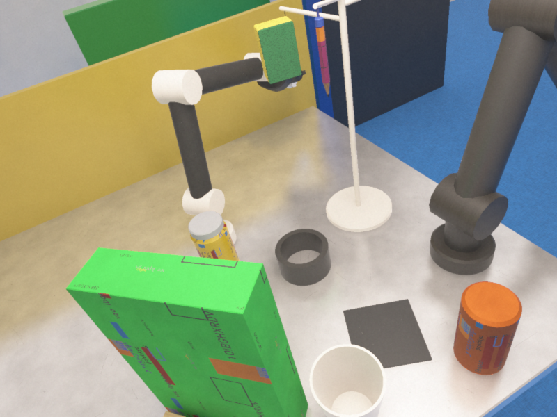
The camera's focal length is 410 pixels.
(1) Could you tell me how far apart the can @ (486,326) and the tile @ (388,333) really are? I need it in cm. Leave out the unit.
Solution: 16.7
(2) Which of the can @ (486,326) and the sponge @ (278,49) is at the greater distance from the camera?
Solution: sponge
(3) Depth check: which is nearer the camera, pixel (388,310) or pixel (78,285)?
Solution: pixel (78,285)
